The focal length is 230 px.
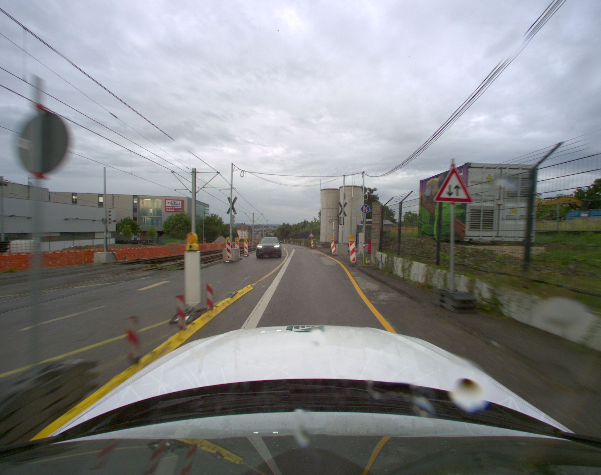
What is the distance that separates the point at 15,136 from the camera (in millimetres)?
2088

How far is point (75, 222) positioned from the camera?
38.4 metres

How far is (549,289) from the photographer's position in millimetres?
3620

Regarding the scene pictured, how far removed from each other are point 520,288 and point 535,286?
0.21 meters

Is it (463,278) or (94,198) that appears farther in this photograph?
(94,198)

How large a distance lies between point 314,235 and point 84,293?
38894mm

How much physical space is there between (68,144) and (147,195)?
294 ft

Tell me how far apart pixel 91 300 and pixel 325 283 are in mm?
6436

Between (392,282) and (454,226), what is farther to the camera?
(454,226)

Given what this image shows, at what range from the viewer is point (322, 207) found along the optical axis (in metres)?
36.0

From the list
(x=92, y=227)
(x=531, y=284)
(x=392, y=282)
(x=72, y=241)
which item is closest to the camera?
(x=531, y=284)

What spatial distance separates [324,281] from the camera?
8.12m

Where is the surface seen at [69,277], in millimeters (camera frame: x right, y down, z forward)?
(-9047, 1562, 9254)

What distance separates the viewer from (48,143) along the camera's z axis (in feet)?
6.25

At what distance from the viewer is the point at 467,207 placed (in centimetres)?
781

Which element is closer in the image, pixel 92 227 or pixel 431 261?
pixel 431 261

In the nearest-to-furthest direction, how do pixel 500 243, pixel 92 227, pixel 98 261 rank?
1. pixel 500 243
2. pixel 98 261
3. pixel 92 227

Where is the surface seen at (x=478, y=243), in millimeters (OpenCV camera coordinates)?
(6639, 221, 8629)

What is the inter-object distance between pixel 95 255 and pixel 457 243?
69.6 feet

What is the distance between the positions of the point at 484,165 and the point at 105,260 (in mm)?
21658

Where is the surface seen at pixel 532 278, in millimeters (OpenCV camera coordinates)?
(3914, 687, 3898)

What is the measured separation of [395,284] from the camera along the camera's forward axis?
22.1 feet

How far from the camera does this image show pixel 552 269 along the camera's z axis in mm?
4496
